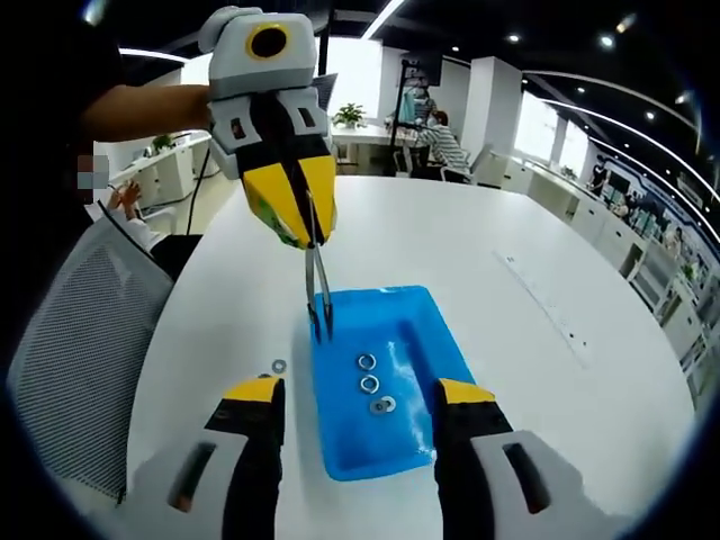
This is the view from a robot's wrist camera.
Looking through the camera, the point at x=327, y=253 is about 0.4 m away.
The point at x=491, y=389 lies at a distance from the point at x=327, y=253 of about 0.3 m.
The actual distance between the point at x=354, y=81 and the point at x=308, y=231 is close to 4.4 m.
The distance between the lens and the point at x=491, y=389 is 0.2 m.
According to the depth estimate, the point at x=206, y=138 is 2.7 m from the camera.
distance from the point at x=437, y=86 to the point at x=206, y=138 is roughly 3.5 m
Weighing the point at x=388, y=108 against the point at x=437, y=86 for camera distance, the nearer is the point at x=437, y=86.
